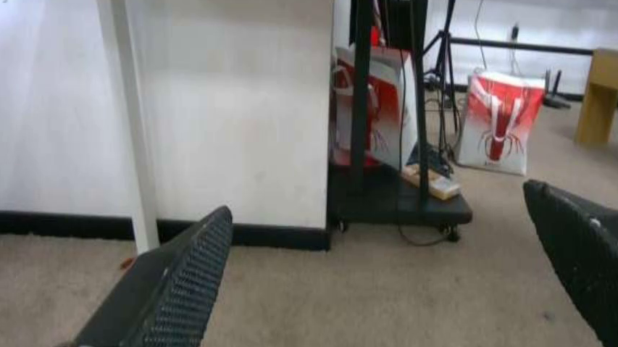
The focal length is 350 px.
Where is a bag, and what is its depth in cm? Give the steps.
Pixel: (504, 103)
Opposite edges: (465, 115), (531, 127)
Apparent span = √((531 - 465)² + (127 - 115)²) = 67 px
Real span ≈ 26.5 cm
Distance from the camera = focal length × real span / apparent span = 350 × 26.5 / 67 = 138.4 cm
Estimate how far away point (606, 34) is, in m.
2.913
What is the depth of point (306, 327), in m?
0.730
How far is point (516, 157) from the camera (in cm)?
148.8
